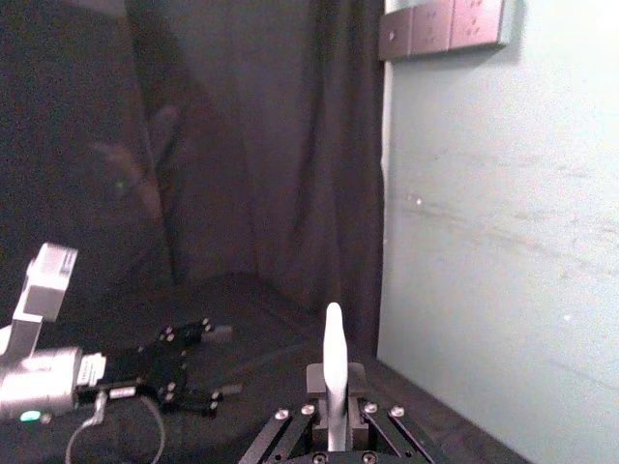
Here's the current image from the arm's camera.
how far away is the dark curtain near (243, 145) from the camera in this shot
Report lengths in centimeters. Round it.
The camera is separated from the dark curtain near (243, 145) by 82 centimeters.

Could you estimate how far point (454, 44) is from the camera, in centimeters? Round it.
Measured from the camera, point (454, 44) is 67 centimeters away.

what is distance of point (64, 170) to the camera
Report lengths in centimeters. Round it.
Point (64, 170) appears at a camera distance of 70 centimeters.

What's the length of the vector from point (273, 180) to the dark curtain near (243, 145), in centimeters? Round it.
Taking depth into account, point (273, 180) and the dark curtain near (243, 145) are 10 centimeters apart.

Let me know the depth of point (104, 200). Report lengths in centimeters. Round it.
The range from the camera to point (104, 200) is 74 centimeters.

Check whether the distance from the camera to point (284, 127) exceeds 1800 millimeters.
no

